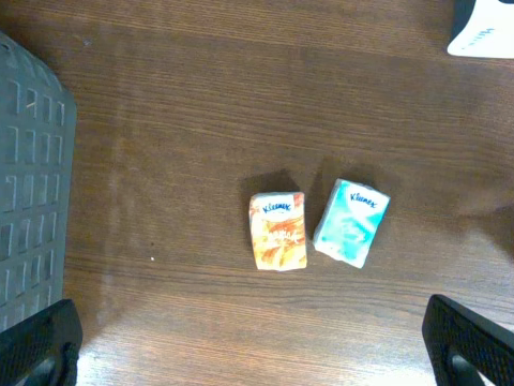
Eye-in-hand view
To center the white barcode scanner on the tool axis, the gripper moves 9 inches right and 3 inches up.
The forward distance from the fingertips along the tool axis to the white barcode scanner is 10 inches.
